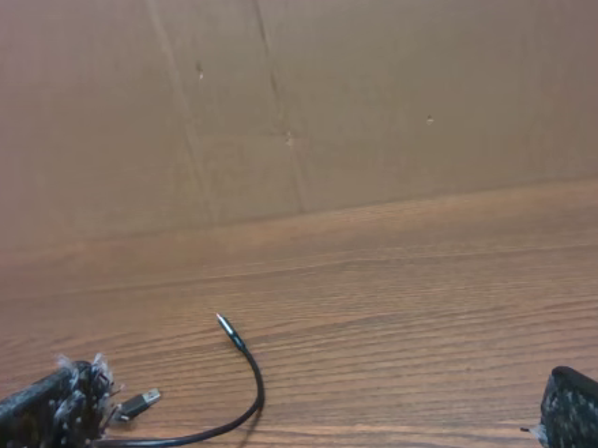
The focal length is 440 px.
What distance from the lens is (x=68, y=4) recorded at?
1.984ft

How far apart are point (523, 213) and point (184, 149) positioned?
0.469 m

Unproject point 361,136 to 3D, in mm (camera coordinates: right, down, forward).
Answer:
(86, -118, 594)

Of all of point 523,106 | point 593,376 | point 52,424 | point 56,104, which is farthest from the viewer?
point 56,104

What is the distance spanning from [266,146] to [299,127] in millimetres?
56

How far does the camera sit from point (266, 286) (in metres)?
0.497

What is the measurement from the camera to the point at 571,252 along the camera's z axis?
1.358ft

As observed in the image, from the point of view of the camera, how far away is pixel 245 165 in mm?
649

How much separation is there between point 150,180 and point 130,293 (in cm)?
20.5

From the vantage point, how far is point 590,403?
7.5 centimetres

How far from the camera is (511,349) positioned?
32.6 cm

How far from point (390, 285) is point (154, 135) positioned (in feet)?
1.373

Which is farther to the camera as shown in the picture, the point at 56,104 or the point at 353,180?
the point at 56,104

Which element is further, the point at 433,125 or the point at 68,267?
the point at 68,267

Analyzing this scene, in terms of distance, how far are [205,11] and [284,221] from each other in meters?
0.294

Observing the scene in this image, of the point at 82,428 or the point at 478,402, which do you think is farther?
the point at 478,402

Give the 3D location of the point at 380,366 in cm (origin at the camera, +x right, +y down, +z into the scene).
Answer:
(6.5, 11.3, 34.5)

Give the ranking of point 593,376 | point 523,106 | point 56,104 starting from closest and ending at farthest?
1. point 593,376
2. point 523,106
3. point 56,104

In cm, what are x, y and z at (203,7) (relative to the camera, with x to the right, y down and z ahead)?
(-12.0, -27.5, 56.9)

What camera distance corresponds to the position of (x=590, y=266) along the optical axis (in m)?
0.390

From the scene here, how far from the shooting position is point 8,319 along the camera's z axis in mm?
577

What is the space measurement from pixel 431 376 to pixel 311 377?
94 mm

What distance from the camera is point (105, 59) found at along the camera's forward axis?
24.67 inches
